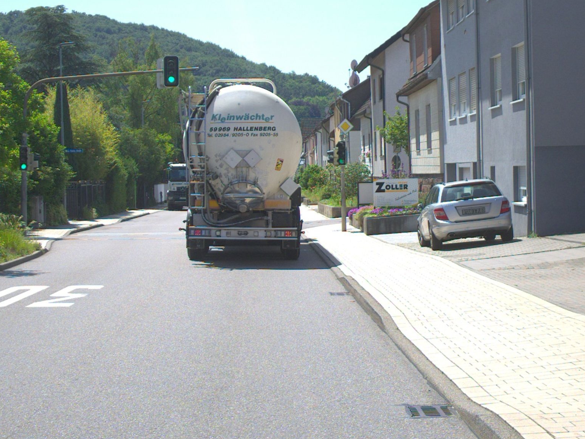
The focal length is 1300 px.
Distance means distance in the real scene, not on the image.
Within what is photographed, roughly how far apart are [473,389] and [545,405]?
1221 millimetres

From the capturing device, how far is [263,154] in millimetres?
26728

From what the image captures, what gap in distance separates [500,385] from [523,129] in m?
21.1

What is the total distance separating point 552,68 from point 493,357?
1727 centimetres

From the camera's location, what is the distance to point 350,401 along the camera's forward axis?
9.81 meters

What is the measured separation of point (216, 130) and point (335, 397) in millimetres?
17116

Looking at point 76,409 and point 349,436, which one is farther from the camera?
point 76,409

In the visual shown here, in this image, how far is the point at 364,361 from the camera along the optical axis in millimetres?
12192

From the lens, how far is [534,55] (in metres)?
29.7

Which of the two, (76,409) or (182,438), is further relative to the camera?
(76,409)

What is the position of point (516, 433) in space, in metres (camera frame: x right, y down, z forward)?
(1.35, 1.28, 7.87)

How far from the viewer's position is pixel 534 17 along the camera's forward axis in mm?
29039

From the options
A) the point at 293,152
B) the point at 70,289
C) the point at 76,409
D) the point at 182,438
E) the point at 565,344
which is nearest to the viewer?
the point at 182,438

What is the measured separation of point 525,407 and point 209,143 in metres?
18.0

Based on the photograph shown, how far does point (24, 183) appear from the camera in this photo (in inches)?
1878

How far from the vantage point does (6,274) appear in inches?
962

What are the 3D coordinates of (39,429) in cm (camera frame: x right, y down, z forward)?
(-165, 136, 852)

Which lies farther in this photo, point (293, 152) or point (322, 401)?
point (293, 152)

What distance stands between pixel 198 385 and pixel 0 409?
1893 mm

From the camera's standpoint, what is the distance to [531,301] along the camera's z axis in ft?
52.3

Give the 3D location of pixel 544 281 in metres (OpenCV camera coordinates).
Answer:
(3.65, 0.89, 18.87)

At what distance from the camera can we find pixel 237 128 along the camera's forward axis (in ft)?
87.2

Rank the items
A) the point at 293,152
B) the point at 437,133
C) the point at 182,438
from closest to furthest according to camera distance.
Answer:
the point at 182,438
the point at 293,152
the point at 437,133
